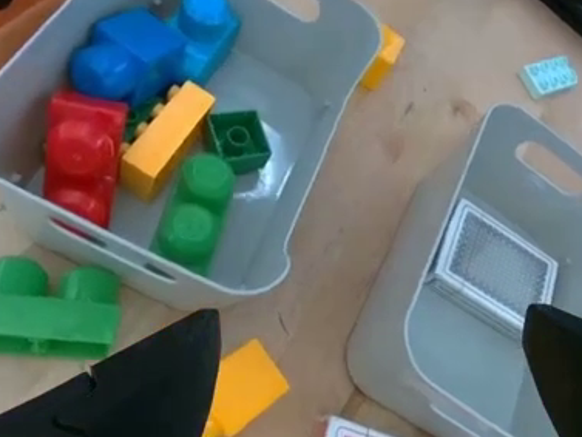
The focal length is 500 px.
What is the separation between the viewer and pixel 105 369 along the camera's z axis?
7.7cm

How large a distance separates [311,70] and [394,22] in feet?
0.42

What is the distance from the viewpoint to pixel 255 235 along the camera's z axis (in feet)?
0.98

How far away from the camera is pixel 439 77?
415 mm

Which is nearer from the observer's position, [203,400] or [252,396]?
[203,400]

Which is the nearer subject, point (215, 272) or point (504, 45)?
point (215, 272)

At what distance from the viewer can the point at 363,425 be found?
0.28 metres

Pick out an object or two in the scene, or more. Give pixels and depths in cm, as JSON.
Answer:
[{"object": "card tray", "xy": [436, 354], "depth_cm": 31.0}, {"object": "loose yellow brick", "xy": [240, 388], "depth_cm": 23.4}, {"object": "green brick", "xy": [34, 301], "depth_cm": 22.0}, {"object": "white card", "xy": [494, 266], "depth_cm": 33.0}]

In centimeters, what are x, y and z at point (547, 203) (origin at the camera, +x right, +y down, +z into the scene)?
(18.3, -1.1, 34.5)

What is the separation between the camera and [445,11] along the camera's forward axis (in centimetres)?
45.3

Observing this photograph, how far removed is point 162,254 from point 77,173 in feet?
0.18

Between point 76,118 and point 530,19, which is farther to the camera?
point 530,19

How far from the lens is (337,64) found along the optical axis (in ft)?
1.05

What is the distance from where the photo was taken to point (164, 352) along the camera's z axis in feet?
0.27

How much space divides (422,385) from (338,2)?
0.22 meters

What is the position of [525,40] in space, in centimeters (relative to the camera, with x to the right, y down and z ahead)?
(23.1, -17.5, 48.2)

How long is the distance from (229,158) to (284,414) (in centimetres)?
14.5

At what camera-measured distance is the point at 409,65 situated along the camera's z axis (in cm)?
40.8
